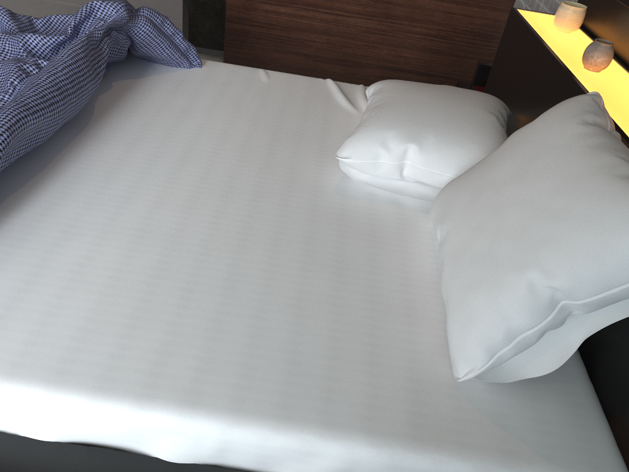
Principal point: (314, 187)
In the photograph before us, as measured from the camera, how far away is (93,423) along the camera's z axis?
32.8 inches

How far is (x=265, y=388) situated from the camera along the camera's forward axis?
0.88m

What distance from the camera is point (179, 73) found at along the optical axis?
1876 mm

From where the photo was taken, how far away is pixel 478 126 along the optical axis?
4.60 ft

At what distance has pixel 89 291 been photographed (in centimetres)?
100

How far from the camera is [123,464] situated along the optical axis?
85 cm

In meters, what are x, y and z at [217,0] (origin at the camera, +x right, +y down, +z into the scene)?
(-0.54, -1.05, 3.05)

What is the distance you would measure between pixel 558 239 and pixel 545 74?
83 centimetres

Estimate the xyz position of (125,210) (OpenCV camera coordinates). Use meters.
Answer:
(-0.42, 0.05, 1.21)

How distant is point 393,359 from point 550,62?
3.27 feet

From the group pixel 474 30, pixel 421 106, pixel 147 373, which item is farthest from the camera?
pixel 474 30

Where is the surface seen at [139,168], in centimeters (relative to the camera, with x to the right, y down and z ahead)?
(-44, -5, 136)

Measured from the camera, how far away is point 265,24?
9.85ft

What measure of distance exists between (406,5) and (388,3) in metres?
0.10

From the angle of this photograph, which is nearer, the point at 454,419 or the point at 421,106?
the point at 454,419

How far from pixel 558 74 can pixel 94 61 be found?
1254 millimetres

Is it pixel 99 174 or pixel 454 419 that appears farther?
pixel 99 174

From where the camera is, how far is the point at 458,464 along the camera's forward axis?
82 cm

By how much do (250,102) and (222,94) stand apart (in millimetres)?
104

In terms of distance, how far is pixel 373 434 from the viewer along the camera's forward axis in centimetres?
84

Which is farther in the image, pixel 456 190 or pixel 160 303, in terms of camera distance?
pixel 456 190

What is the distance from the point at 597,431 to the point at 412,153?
706mm

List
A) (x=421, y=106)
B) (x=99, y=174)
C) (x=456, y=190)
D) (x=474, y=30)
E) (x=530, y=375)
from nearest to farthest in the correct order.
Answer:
(x=530, y=375)
(x=456, y=190)
(x=99, y=174)
(x=421, y=106)
(x=474, y=30)
